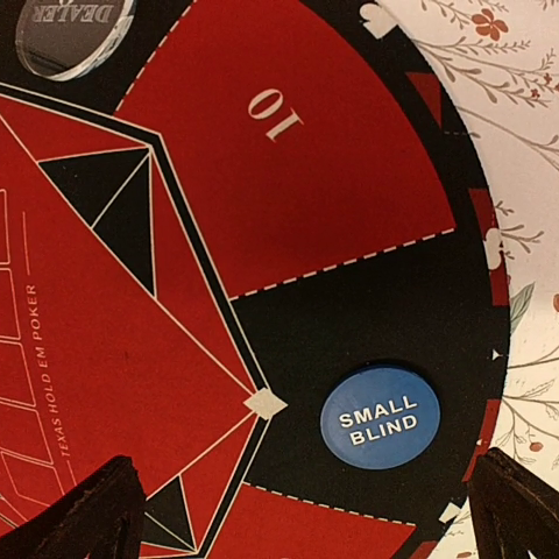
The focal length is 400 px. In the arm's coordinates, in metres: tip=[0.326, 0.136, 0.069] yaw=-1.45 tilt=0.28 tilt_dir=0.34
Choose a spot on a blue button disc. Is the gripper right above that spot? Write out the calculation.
Blue button disc: at (381, 418)
Spot straight below the gripper: (313, 385)
Error right in the image ≈ 0.027 m
Error up in the image ≈ -0.013 m
Image right, in the arm's axes = (cos(yaw), sin(yaw)) = (cos(-1.45), sin(-1.45)) = (0.121, -0.993)
Image up, in the arm's axes = (-sin(yaw), cos(yaw)) = (0.993, 0.121)
Move = error right × image right + error up × image up = 0.027 × (0.121, -0.993) + (-0.013) × (0.993, 0.121) = (-0.010, -0.028) m
New position = tip + move = (0.326, 0.136) + (-0.010, -0.028) = (0.316, 0.108) m
Distance to move = √((-0.010)² + (-0.028)²) = 0.030 m
Lined up (within 0.02 m)? 0.030 ≥ 0.02, so no
